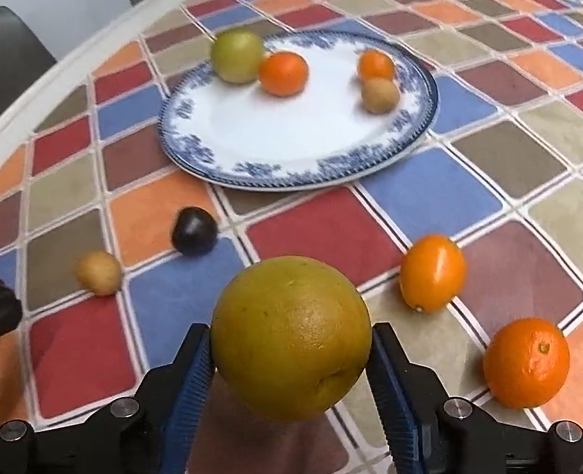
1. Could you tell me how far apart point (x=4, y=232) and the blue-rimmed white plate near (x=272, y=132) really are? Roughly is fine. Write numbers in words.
Two hundred thirty-two millimetres
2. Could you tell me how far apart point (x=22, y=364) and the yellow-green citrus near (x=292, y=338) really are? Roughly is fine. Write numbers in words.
One hundred ninety-four millimetres
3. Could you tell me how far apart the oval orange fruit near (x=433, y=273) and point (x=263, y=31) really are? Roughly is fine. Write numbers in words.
Three hundred fifty-four millimetres
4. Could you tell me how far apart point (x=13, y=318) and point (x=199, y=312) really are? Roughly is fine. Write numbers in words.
Ninety-six millimetres
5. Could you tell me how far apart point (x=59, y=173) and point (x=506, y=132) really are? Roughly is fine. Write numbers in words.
Three hundred sixty-one millimetres
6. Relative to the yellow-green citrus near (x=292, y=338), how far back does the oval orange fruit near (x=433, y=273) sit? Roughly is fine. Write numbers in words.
Seventy-one millimetres
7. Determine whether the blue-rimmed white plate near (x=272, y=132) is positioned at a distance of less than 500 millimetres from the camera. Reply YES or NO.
YES
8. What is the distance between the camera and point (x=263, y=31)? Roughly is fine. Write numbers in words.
Four hundred two millimetres
